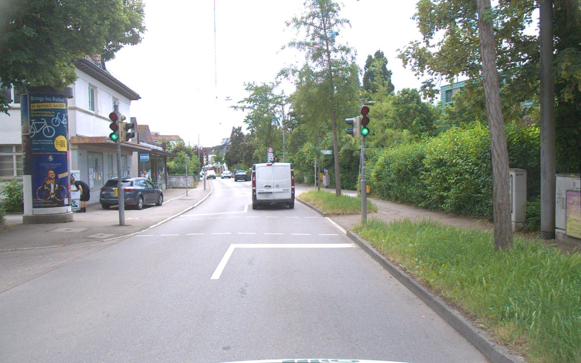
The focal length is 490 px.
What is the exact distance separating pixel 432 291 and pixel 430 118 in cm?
4188

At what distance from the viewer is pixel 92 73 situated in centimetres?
2385

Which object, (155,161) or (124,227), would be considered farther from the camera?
(155,161)

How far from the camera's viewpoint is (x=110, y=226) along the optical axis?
14.5 m

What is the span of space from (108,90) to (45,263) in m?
20.5

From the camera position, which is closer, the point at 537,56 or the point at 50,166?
the point at 537,56

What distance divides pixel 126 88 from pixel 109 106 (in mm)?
2078

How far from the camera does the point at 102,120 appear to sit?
26.3 m

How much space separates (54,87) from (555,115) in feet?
45.2

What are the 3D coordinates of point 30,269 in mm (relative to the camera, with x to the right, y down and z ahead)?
(-4570, 1487, 8431)

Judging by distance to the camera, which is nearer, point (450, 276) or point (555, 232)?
point (450, 276)

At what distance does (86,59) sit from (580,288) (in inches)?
457

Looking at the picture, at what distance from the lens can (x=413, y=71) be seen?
10.8 meters

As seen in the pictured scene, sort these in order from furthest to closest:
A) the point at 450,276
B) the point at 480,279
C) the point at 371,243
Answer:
1. the point at 371,243
2. the point at 450,276
3. the point at 480,279

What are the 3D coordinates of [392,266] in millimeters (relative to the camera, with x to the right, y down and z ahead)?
(1561, 1337, 7818)

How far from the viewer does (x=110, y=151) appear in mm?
27443

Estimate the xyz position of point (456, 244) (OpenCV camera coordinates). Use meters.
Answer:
(2.44, 0.95, 7.40)

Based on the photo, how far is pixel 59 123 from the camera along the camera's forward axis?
15.4m

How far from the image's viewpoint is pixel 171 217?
61.1ft

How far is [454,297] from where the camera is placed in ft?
18.3

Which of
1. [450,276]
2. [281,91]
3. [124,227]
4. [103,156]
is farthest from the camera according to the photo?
[281,91]

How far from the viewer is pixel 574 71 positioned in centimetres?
900

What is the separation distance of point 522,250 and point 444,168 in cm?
1024
